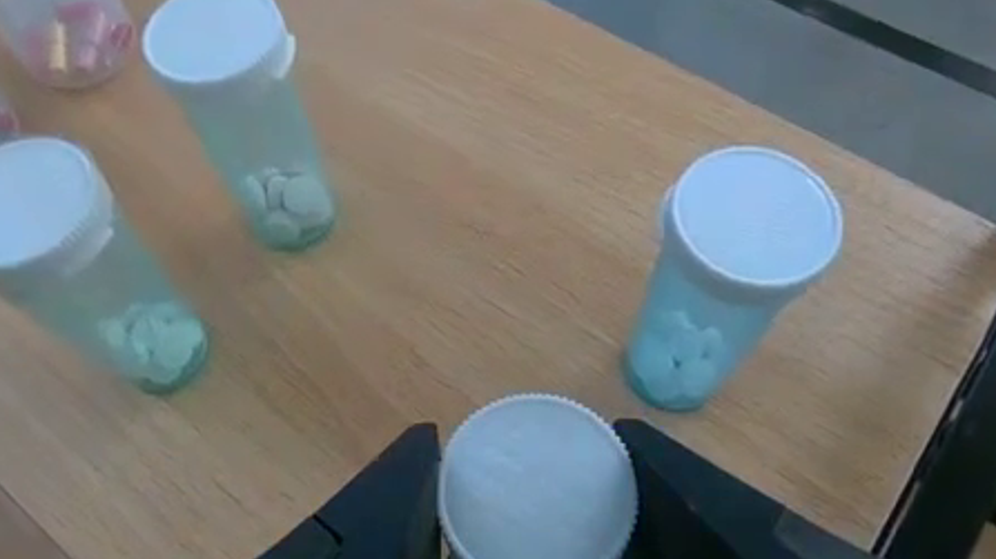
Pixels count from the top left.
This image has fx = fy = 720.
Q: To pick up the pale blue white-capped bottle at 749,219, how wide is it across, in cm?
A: 2.4
